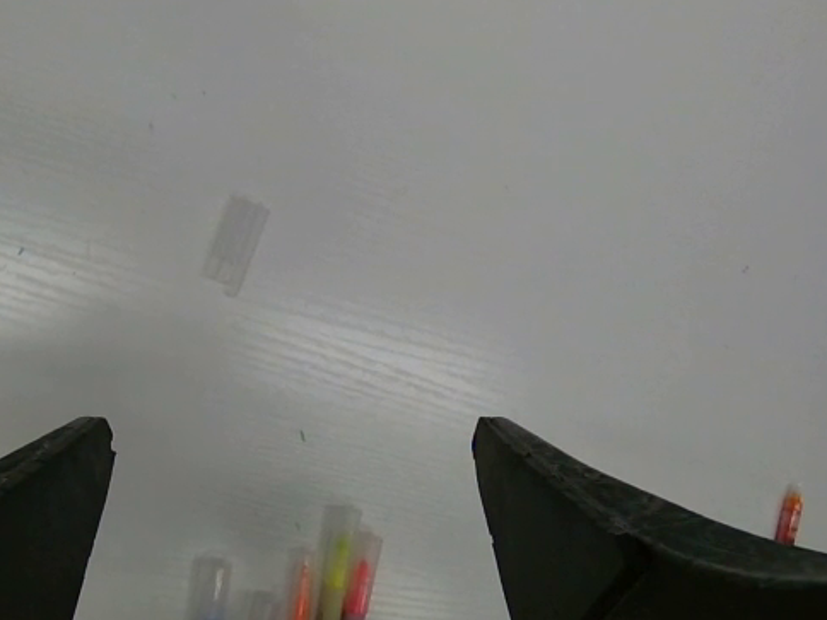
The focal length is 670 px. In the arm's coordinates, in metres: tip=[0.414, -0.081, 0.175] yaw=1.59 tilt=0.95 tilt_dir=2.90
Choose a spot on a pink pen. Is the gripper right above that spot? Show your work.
Pink pen: at (368, 543)
Spot straight below the gripper: (182, 398)
Error right in the picture ≈ 0.093 m
Error up in the picture ≈ -0.074 m
Picture right, in the arm's axes = (cos(yaw), sin(yaw)) = (cos(1.59), sin(1.59)) = (-0.019, 1.000)
Picture up, in the arm's axes = (-sin(yaw), cos(yaw)) = (-1.000, -0.019)
Move = error right × picture right + error up × picture up = 0.093 × (-0.019, 1.000) + (-0.074) × (-1.000, -0.019) = (0.072, 0.094) m
Target = tip + move = (0.414, -0.081) + (0.072, 0.094) = (0.486, 0.013) m
Distance to move = √(0.072² + 0.094²) = 0.118 m
Lined up (within 0.02 m)? 0.118 ≥ 0.02, so no
